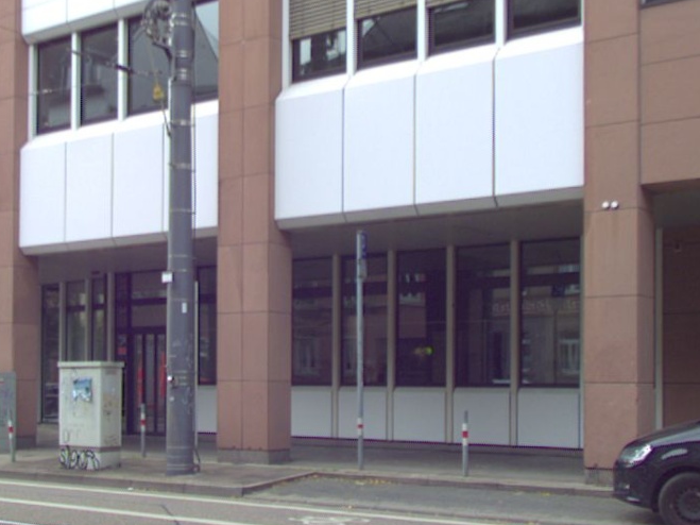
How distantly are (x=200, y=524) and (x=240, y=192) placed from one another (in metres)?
7.36

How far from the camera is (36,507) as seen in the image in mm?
12331

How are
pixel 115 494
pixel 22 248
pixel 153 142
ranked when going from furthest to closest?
pixel 22 248, pixel 153 142, pixel 115 494

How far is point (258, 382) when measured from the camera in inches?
659

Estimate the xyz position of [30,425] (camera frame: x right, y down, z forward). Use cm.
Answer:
(-626, 309, 1994)

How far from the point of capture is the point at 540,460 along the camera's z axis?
1771 cm

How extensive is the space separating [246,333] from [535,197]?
4.98 meters

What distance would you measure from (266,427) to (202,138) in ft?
16.0

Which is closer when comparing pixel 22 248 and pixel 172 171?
pixel 172 171

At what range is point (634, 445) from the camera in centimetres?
1179

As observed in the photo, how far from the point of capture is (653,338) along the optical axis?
47.3 ft

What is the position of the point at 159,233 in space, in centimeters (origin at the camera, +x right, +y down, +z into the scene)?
(-331, -49, 1824)

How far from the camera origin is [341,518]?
1226 cm

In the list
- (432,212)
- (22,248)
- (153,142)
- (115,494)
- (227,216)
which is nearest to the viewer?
(115,494)

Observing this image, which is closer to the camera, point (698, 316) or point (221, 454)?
point (698, 316)

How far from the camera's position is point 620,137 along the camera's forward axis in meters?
14.4

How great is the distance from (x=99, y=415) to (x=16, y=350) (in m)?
4.61

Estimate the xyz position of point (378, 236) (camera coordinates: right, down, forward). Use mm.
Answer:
(418, -401, 18074)

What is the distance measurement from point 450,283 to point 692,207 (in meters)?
4.85

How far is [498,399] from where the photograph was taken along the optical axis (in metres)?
19.1

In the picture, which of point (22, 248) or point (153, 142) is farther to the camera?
point (22, 248)

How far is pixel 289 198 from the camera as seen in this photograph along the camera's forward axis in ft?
55.6

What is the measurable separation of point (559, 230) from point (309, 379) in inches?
254
